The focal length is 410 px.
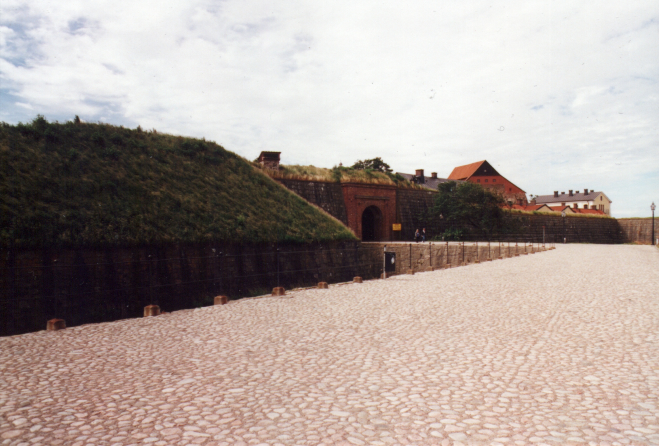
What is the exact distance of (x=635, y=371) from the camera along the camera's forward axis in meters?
4.15

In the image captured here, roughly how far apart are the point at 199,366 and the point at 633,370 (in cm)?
450

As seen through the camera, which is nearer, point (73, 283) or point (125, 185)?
point (73, 283)

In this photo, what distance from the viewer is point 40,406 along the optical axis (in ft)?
11.4

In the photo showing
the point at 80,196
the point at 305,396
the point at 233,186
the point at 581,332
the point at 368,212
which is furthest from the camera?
the point at 368,212

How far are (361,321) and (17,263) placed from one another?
9.91 metres

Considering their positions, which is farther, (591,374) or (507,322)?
(507,322)

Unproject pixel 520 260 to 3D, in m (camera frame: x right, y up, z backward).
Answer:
(8.39, -1.67, -18.19)

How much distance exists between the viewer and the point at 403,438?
2885mm

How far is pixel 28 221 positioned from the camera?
11.8 meters

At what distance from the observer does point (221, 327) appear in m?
6.38

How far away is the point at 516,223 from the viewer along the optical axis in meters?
35.7

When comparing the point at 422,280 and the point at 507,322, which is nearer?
the point at 507,322

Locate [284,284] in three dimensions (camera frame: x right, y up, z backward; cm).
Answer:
(-187, -257, -1734)

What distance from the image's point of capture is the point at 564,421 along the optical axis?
3.08m

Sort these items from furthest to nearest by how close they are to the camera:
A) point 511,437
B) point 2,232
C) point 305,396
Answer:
point 2,232, point 305,396, point 511,437

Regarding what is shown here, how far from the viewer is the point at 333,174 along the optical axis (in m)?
32.0

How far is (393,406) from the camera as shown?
11.2 ft

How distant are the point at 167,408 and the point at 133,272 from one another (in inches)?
437

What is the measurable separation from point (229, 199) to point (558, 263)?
47.6ft

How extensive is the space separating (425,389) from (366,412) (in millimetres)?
736

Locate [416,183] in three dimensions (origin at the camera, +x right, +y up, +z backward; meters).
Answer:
(8.16, 3.68, -38.66)

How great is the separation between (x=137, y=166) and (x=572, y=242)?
43.3 meters
